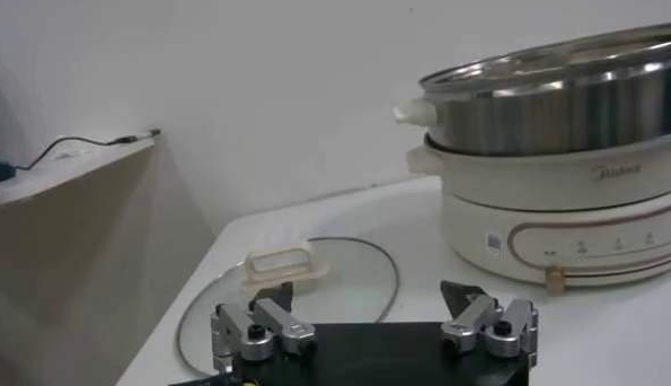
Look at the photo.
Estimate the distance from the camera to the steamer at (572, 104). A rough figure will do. Its depth is about 30 centimeters.
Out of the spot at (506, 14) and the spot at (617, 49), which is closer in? The spot at (617, 49) is the nearer one.
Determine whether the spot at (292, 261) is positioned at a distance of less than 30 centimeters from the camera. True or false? false
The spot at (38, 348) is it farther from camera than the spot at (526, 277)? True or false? true
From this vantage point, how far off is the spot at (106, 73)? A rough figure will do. Close to 75 centimeters.
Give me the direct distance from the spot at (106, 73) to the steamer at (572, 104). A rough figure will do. 80 centimeters
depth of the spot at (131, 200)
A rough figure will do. Around 83 centimeters.
